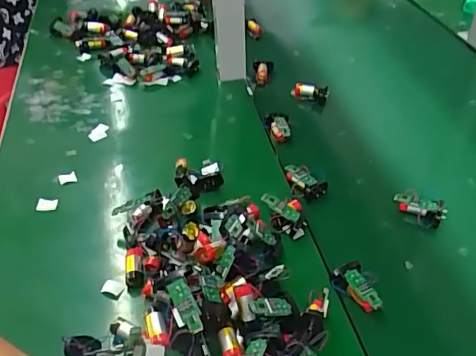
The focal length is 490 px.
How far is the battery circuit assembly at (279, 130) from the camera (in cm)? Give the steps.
Edges: (277, 113), (277, 142)
Actual span ≈ 4.0 cm
Span in the image = 142 − 113 = 29 px
Depth = focal length × actual span / span in the image = 490 × 4.0 / 29 = 67.6 cm
